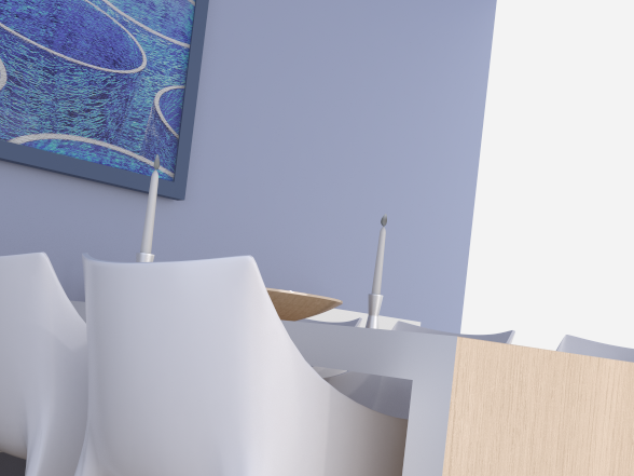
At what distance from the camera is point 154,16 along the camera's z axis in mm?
3677

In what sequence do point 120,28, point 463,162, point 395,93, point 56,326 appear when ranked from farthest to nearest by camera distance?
point 463,162 → point 395,93 → point 120,28 → point 56,326

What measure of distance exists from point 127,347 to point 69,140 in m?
2.20

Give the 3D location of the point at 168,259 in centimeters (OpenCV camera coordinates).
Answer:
(-59, 9, 380)

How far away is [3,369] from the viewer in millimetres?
1716

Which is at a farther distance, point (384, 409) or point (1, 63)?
point (1, 63)

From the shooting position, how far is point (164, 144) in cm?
370

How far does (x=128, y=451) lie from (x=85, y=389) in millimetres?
362

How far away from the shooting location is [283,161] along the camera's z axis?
13.9ft

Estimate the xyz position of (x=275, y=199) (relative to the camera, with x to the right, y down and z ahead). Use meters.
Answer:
(-0.18, -0.17, 4.19)

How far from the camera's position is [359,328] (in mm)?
1430

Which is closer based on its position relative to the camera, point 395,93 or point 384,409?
point 384,409

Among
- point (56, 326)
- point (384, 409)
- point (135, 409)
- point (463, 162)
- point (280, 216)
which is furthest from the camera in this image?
point (463, 162)

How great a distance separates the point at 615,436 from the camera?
62.6 inches

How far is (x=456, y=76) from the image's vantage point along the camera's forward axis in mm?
5062

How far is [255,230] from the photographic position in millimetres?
4108

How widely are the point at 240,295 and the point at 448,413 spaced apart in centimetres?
32

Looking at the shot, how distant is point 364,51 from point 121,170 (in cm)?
153

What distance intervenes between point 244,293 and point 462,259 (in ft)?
12.9

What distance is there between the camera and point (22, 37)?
3294mm

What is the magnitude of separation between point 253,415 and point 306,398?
88mm

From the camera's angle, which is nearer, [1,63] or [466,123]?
[1,63]

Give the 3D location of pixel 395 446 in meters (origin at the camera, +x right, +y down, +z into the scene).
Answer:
(0.12, 0.32, 1.45)
